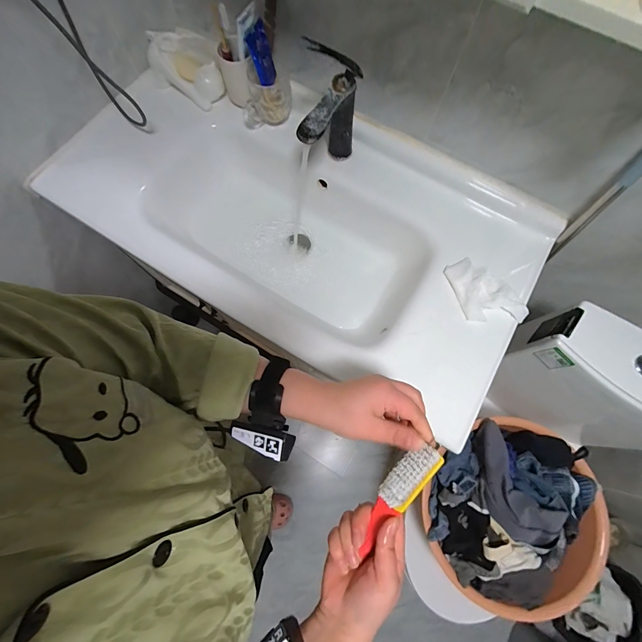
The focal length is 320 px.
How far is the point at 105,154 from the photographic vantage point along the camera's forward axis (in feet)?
2.150

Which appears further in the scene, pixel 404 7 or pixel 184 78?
pixel 184 78

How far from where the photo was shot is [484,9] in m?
0.418

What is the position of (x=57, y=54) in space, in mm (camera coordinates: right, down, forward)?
(-431, -436, 519)

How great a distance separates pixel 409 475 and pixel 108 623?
0.843ft

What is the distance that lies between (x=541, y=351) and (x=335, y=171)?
22.04 inches

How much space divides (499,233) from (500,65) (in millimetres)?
303

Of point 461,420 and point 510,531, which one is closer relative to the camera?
point 461,420

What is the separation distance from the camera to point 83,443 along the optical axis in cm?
21.2

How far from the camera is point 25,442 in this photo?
0.186 meters

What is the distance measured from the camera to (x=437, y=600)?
31.56 inches

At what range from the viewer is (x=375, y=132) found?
0.628m

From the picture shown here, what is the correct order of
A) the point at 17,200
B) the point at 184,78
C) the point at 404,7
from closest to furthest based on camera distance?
1. the point at 404,7
2. the point at 17,200
3. the point at 184,78

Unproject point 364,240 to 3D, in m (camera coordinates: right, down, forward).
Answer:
(0.098, -0.183, 0.717)

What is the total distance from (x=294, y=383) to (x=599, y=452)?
1068mm

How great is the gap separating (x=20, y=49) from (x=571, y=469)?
4.257 ft

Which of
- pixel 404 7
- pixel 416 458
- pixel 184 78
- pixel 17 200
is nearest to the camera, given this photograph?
pixel 416 458

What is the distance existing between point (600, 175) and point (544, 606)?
2.721 feet

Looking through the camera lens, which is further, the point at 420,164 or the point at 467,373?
the point at 420,164

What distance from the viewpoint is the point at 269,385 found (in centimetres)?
33.9

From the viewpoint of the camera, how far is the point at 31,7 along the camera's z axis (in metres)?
0.438

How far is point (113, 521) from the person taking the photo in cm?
20.1

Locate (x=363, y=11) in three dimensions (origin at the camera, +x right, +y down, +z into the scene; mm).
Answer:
(71, -517, 530)
